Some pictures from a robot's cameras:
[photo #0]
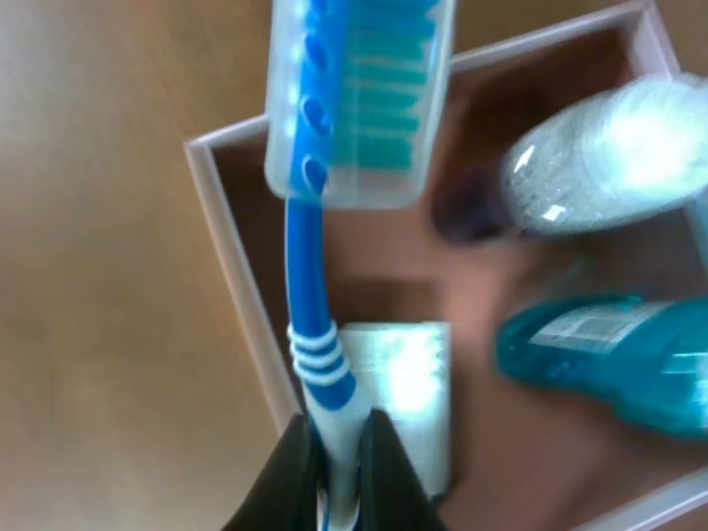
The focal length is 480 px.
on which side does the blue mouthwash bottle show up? right
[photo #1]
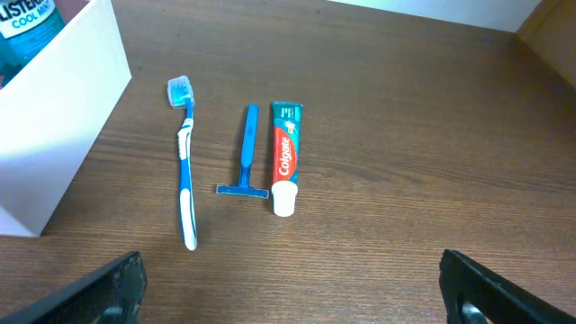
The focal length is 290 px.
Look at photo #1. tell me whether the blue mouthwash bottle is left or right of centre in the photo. left
